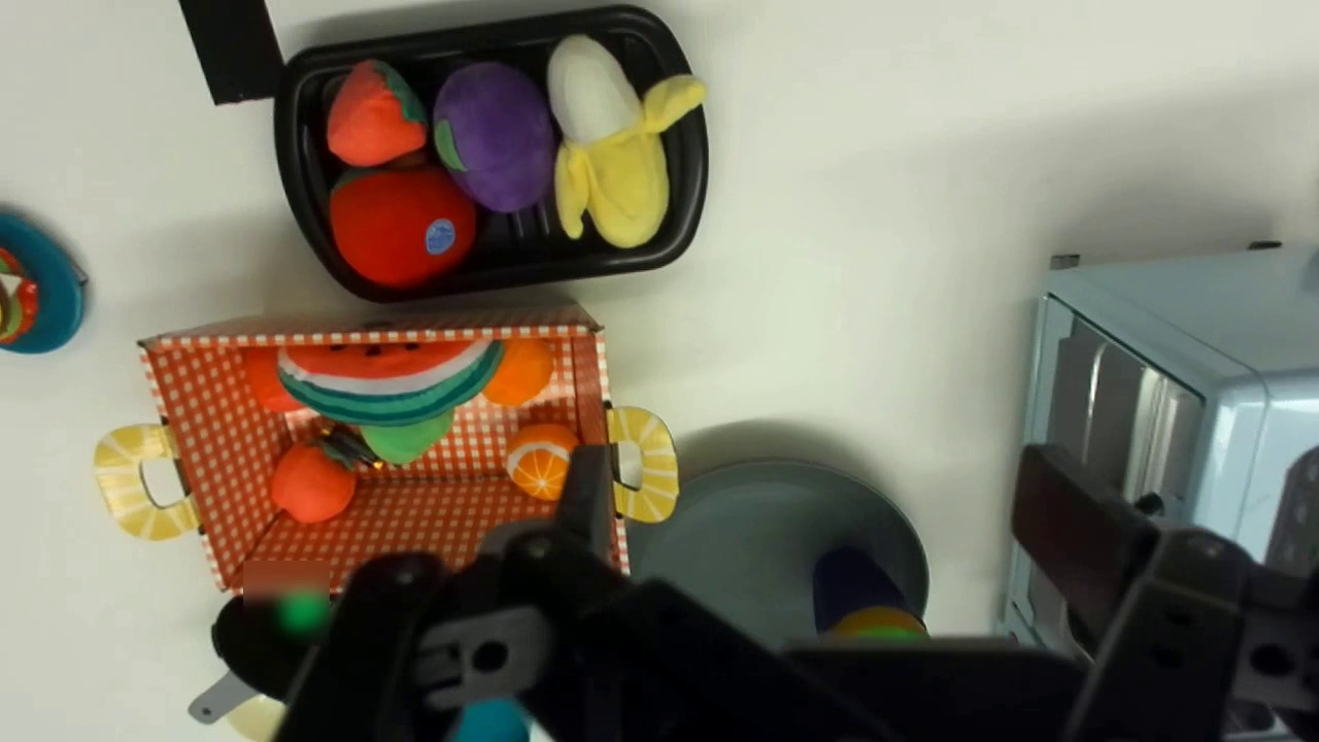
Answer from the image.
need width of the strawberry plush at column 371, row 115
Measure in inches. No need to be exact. Close to 2 inches.
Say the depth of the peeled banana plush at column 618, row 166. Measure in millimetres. Estimated at 425 millimetres.
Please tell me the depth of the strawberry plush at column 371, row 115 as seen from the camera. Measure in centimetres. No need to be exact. The camera is 41 centimetres from the strawberry plush at column 371, row 115.
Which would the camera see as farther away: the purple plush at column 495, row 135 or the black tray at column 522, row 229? The farther one is the black tray.
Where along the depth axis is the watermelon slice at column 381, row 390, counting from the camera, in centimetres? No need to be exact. 45 centimetres from the camera.
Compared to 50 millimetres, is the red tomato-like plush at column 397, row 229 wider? yes
